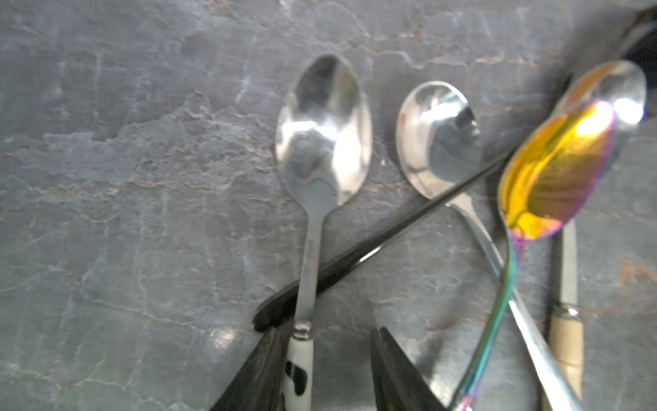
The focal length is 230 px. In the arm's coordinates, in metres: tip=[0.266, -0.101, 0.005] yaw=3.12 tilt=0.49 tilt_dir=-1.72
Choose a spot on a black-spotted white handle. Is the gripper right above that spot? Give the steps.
Black-spotted white handle: pixel (299, 373)
Spot straight below the gripper: (325, 333)
Error right in the image ≈ -0.011 m
Error up in the image ≈ -0.007 m
Image right, in the arm's axes = (cos(yaw), sin(yaw)) = (cos(3.12), sin(3.12)) = (-1.000, 0.022)
Image up, in the arm's axes = (-sin(yaw), cos(yaw)) = (-0.022, -1.000)
Move = error right * image right + error up * image up = -0.011 * (-1.000, 0.022) + (-0.007) * (-0.022, -1.000) = (0.011, 0.007) m
New position = tip + move = (0.266, -0.101) + (0.011, 0.007) = (0.277, -0.094) m
Length of the move = sqrt(0.011^2 + 0.007^2) = 0.013 m
Lined up (within 0.02 m)? 0.013 < 0.02, so yes
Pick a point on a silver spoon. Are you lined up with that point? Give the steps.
Silver spoon: pixel (437, 138)
Spot straight below the gripper: (325, 333)
Error right in the image ≈ 0.046 m
Error up in the image ≈ 0.077 m
Image right, in the arm's axes = (cos(yaw), sin(yaw)) = (cos(3.12), sin(3.12)) = (-1.000, 0.022)
Image up, in the arm's axes = (-sin(yaw), cos(yaw)) = (-0.022, -1.000)
Move = error right * image right + error up * image up = 0.046 * (-1.000, 0.022) + 0.077 * (-0.022, -1.000) = (-0.048, -0.076) m
New position = tip + move = (0.266, -0.101) + (-0.048, -0.076) = (0.218, -0.177) m
Length of the move = sqrt((-0.048)^2 + (-0.076)^2) = 0.090 m
Lined up (within 0.02 m)? 0.090 >= 0.02, so no
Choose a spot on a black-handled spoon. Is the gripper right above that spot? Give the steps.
Black-handled spoon: pixel (390, 231)
Spot straight below the gripper: (325, 333)
Error right in the image ≈ 0.028 m
Error up in the image ≈ 0.041 m
Image right, in the arm's axes = (cos(yaw), sin(yaw)) = (cos(3.12), sin(3.12)) = (-1.000, 0.022)
Image up, in the arm's axes = (-sin(yaw), cos(yaw)) = (-0.022, -1.000)
Move = error right * image right + error up * image up = 0.028 * (-1.000, 0.022) + 0.041 * (-0.022, -1.000) = (-0.029, -0.040) m
New position = tip + move = (0.266, -0.101) + (-0.029, -0.040) = (0.237, -0.141) m
Length of the move = sqrt((-0.029)^2 + (-0.040)^2) = 0.049 m
Lined up (within 0.02 m)? 0.049 >= 0.02, so no
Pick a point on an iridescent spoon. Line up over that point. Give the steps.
Iridescent spoon: pixel (554, 170)
Spot straight below the gripper: (325, 333)
Error right in the image ≈ 0.089 m
Error up in the image ≈ 0.063 m
Image right, in the arm's axes = (cos(yaw), sin(yaw)) = (cos(3.12), sin(3.12)) = (-1.000, 0.022)
Image up, in the arm's axes = (-sin(yaw), cos(yaw)) = (-0.022, -1.000)
Move = error right * image right + error up * image up = 0.089 * (-1.000, 0.022) + 0.063 * (-0.022, -1.000) = (-0.090, -0.061) m
New position = tip + move = (0.266, -0.101) + (-0.090, -0.061) = (0.176, -0.162) m
Length of the move = sqrt((-0.090)^2 + (-0.061)^2) = 0.109 m
Lined up before the move (within 0.02 m)? 0.109 >= 0.02, so no
